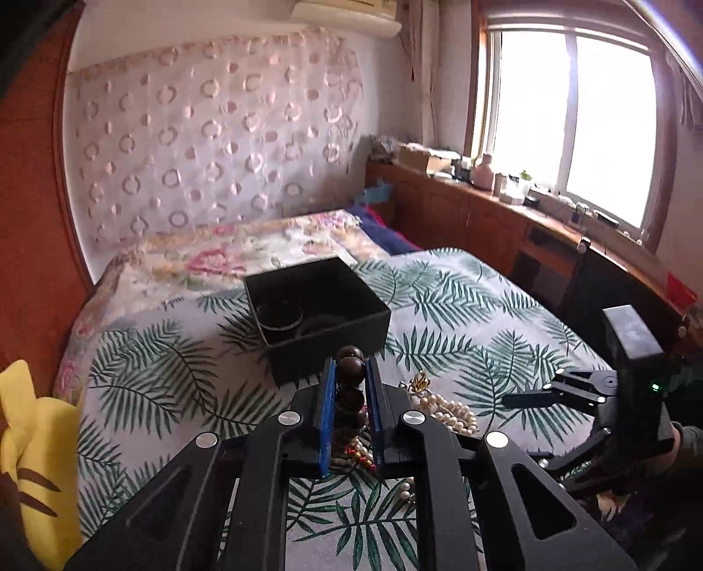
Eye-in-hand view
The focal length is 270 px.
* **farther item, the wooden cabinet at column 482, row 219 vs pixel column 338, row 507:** The wooden cabinet at column 482, row 219.
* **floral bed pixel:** column 218, row 259
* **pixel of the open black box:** column 316, row 316
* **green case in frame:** No.
